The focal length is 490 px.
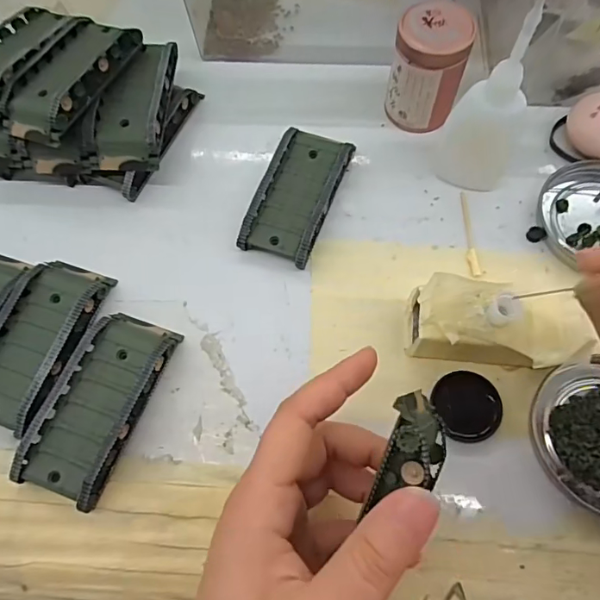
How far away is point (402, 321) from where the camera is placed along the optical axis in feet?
0.919

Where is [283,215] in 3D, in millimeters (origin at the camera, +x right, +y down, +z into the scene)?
(-10, -51, 297)

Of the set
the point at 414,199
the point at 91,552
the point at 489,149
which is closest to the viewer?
the point at 91,552

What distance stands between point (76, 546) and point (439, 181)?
0.288 meters

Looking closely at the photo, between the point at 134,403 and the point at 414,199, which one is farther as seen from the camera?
the point at 414,199

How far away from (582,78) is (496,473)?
257mm

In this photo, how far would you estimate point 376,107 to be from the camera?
1.115ft

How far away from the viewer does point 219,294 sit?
0.292m

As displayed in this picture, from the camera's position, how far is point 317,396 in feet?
0.652

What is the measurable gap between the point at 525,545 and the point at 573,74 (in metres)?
0.288

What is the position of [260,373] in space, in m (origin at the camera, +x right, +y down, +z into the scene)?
(-0.022, 0.041, 0.271)

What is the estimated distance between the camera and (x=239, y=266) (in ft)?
0.976

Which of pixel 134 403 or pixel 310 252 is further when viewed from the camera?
pixel 310 252

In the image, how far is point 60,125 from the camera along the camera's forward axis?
0.286 meters

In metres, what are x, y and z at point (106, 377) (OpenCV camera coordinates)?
(-0.102, 0.041, 0.258)

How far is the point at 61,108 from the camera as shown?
11.10 inches

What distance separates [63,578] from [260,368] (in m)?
0.136

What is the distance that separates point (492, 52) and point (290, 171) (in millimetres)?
183

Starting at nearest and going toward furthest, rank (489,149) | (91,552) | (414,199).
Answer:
(91,552) < (489,149) < (414,199)

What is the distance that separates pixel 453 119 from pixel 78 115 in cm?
22.2

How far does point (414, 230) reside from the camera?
305 millimetres

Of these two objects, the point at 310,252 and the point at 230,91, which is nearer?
the point at 310,252

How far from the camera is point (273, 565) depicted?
0.171m
